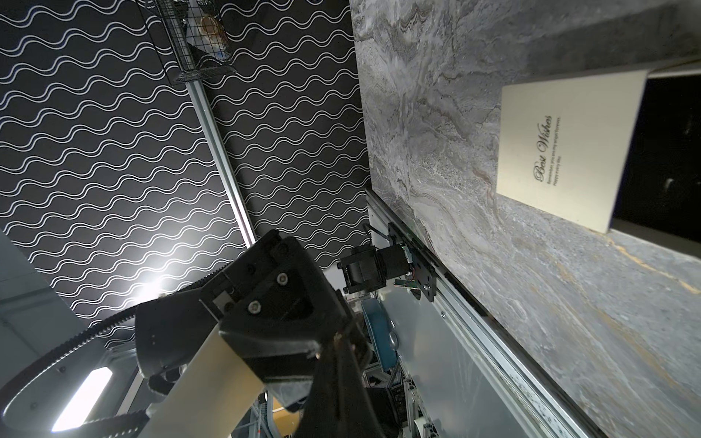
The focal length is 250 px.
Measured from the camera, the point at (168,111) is 22.5 in away.
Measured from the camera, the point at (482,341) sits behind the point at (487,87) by 4.7 in.
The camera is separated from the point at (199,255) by 28.6 in.
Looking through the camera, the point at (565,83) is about 5.7 in away.
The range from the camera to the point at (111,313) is 28.4 in.
